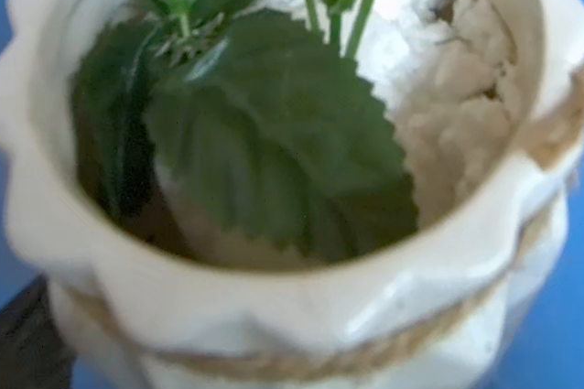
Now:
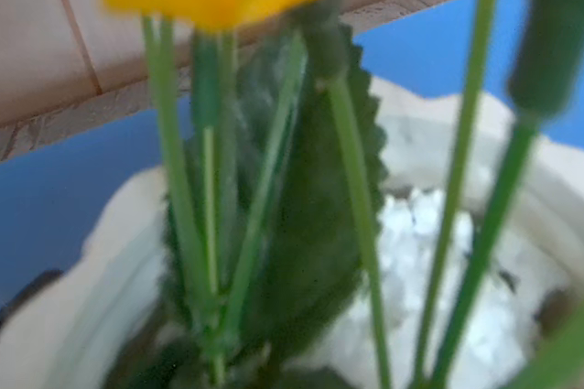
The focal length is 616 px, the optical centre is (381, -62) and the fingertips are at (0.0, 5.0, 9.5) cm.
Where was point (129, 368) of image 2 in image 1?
[115, 38]
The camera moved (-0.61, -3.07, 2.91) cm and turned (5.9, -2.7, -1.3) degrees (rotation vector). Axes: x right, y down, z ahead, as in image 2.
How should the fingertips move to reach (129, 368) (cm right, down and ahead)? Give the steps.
In image 1: (115, 38)
Lens distortion: small
Without the rotation = (115, 38) rotated by (-5.9, 2.7, 1.3) degrees = (141, 96)
Shift in y = 96 - 368 = -272 px
Pixels from centre = 96 - (-62) = 158 px
Depth = (focal length * move down - pixels from centre * move ahead) / shift = (616 * (-3.07) - 158 * 2.91) / (-272) = (-1891.12 - 459.78) / (-272) = -2350.9 / (-272) = 8.6 cm
Right of the camera ~ -3.5 cm
Down from the camera ~ 5.6 cm
Offset = (right, down, depth) - fingertips = (-3.5, 5.6, 8.6) - (0.0, 5.0, 9.5) = (-3.5, 0.6, -0.9) cm
Between the fingers? maybe
